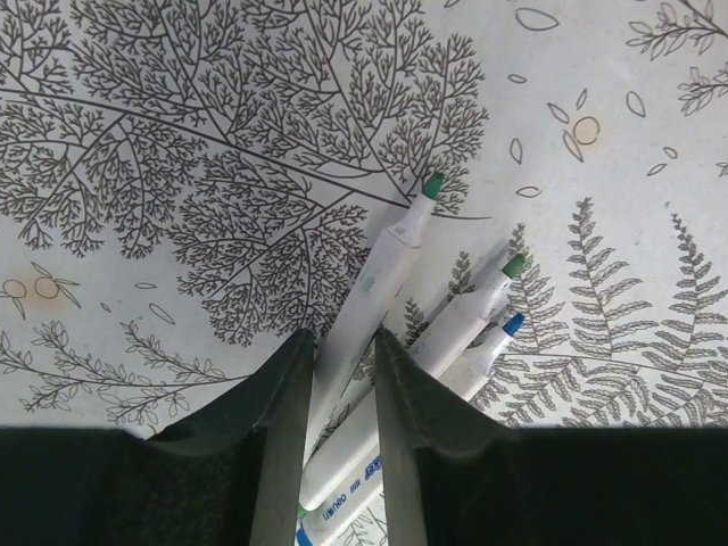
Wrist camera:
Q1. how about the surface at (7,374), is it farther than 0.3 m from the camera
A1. no

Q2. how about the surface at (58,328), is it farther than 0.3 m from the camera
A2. no

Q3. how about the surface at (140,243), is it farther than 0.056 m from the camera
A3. yes

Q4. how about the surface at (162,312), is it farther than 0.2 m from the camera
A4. no

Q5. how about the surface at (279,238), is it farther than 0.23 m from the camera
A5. no

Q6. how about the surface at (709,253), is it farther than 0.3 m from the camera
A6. no

